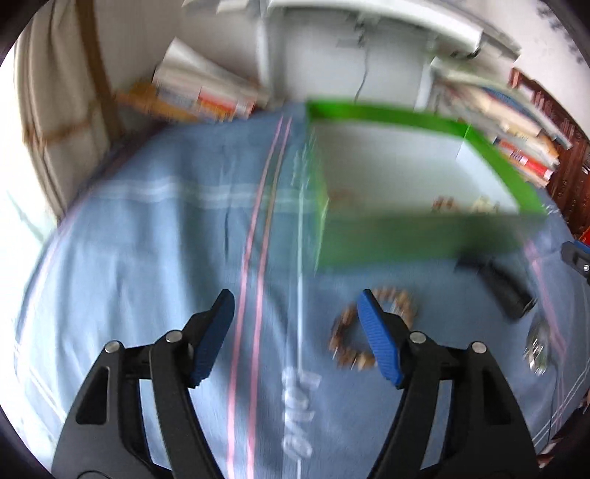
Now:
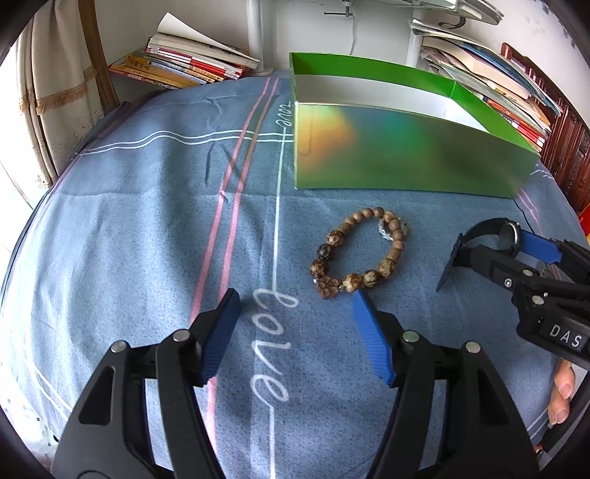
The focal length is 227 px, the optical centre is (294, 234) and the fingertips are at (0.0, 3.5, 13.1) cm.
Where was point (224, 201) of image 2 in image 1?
[248, 279]
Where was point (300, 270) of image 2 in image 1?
[322, 351]
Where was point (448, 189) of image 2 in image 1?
[457, 254]
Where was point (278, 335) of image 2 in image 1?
[304, 405]
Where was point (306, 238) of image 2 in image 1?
[327, 321]
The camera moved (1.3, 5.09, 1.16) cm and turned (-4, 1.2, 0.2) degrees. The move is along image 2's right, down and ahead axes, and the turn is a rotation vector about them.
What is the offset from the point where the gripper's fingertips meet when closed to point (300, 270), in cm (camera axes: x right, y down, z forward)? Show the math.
In image 1: (322, 351)
Lens distortion: too large to triangulate
Depth by eye ≈ 13.5 cm
Right of the camera = (x − centre x) × depth ÷ focal length = (300 − 294) × 13.5 ÷ 227 = 0.4 cm
Down from the camera = (y − centre y) × depth ÷ focal length = (270 − 234) × 13.5 ÷ 227 = 2.1 cm
Offset = (right, down, depth) − fingertips = (0.4, 2.1, 13.5) − (0.0, 3.5, 13.1) = (0.4, -1.4, 0.4) cm
Between the fingers? maybe
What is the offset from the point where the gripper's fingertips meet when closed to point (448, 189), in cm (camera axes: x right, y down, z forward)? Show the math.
In image 1: (457, 254)
Lens distortion: too large to triangulate
Depth by eye ≈ 17.2 cm
Right of the camera ≈ 14.3 cm
Down from the camera ≈ -4.1 cm
Offset = (right, down, depth) − fingertips = (14.3, -4.1, 17.2) − (0.0, 3.5, 13.1) = (14.3, -7.6, 4.1) cm
Between the fingers? no
